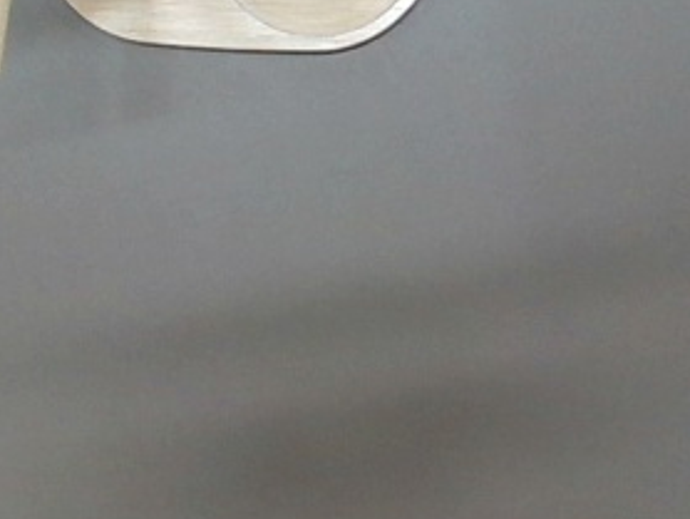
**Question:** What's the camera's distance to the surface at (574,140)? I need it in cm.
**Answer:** 54.1

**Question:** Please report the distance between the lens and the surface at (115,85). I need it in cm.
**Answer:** 53.7

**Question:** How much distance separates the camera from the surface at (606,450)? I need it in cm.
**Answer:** 57.1

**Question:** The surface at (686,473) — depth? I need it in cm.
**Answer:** 57.4

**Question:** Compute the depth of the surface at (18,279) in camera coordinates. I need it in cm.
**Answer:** 55.6

